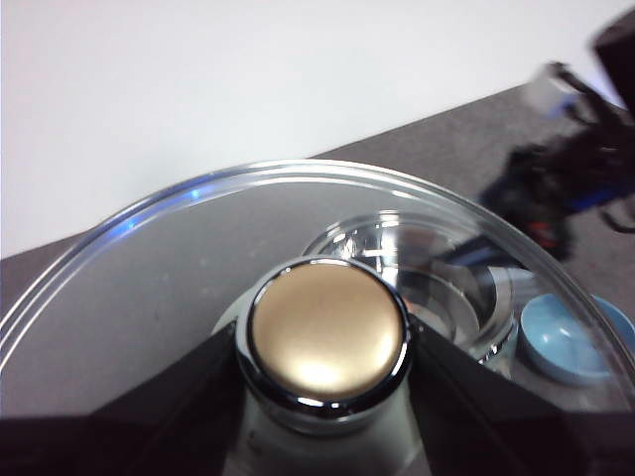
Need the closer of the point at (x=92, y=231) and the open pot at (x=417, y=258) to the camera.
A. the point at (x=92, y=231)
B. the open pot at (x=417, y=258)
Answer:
A. the point at (x=92, y=231)
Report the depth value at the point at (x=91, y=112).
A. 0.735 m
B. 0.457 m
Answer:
A. 0.735 m
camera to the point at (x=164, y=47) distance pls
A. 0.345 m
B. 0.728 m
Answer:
B. 0.728 m
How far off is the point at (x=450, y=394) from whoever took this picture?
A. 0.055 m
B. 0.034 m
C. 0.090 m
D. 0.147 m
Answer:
C. 0.090 m
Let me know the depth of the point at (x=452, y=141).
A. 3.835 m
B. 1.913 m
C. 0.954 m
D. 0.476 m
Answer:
C. 0.954 m
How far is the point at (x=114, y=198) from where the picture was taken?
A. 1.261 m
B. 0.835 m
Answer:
B. 0.835 m
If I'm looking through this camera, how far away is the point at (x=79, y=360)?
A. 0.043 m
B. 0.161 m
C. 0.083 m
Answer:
B. 0.161 m
